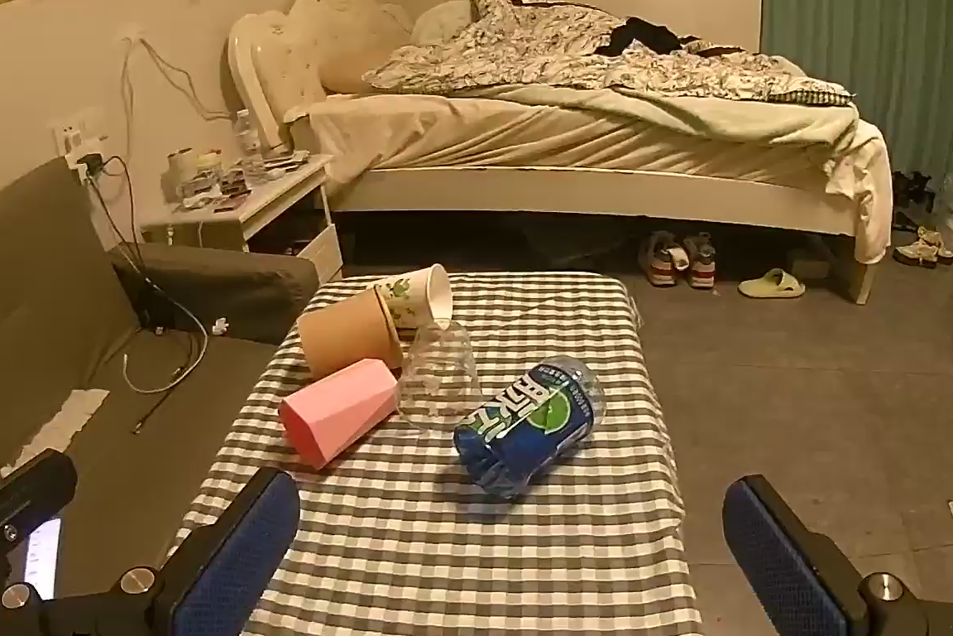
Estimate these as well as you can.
Tell me the actual length of the blue bottle. [cm]
Answer: 12.2 cm
How wide must the gripper open to fit around the blue bottle, in cm?
Answer: 6.3 cm
the blue bottle or the brown paper cup near [355, 329] nearer to camera
Answer: The blue bottle
